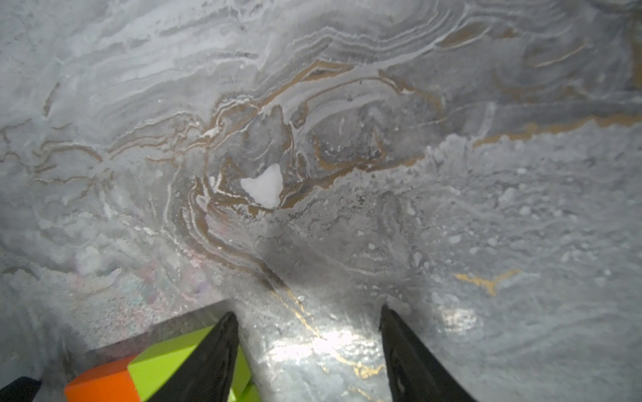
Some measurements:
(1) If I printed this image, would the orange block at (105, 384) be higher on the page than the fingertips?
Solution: no
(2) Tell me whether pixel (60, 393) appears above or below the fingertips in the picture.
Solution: below
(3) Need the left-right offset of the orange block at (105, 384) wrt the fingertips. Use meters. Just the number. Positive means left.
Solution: +0.110
